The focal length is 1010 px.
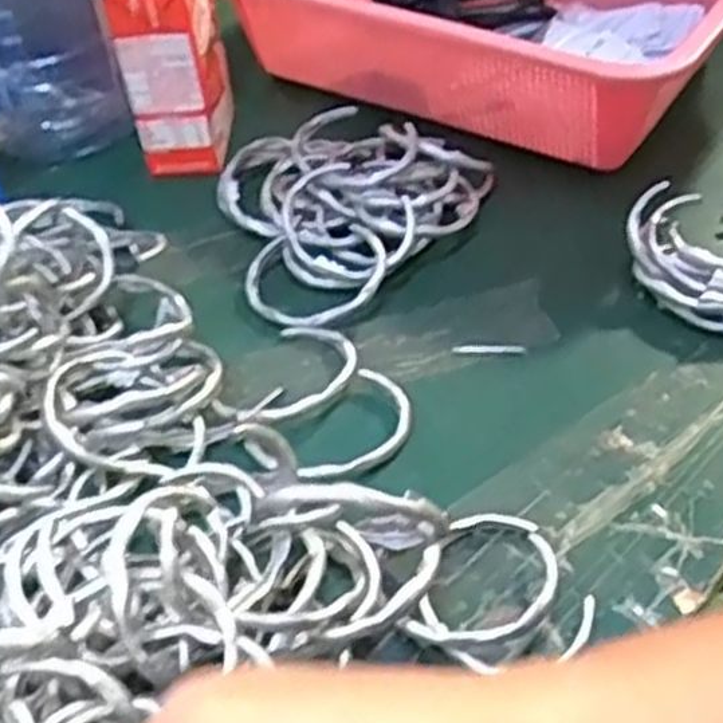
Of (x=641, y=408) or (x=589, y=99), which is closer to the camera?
(x=641, y=408)

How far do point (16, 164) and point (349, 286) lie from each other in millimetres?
225

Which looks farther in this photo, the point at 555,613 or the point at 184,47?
the point at 184,47

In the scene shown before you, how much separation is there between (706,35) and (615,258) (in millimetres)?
111

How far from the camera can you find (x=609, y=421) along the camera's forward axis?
41.1 cm

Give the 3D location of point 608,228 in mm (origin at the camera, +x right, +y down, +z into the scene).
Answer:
(125, -67, 502)

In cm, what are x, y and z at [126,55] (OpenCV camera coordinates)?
(-11.8, -15.4, 50.7)

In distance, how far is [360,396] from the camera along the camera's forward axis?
42.9 centimetres

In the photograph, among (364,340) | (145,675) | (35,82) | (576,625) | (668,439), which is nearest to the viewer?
(145,675)

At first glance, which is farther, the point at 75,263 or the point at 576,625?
the point at 75,263

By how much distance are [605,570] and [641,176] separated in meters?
0.250

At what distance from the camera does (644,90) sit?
466 mm

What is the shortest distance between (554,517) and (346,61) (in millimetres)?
299

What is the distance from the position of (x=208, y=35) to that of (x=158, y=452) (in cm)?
24.7

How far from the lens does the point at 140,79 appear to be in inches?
20.31

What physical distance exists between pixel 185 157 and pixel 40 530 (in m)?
0.275

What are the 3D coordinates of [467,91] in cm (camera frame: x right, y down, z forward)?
(5.6, -14.3, 52.9)

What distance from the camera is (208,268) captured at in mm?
498

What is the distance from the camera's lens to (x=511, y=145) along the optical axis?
21.33 inches

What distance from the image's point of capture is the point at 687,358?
17.19 inches

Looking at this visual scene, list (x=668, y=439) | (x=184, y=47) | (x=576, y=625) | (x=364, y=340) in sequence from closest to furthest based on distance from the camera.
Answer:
(x=576, y=625) → (x=668, y=439) → (x=364, y=340) → (x=184, y=47)

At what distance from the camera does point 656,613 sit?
35.1 cm

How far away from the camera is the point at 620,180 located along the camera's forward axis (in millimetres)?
528
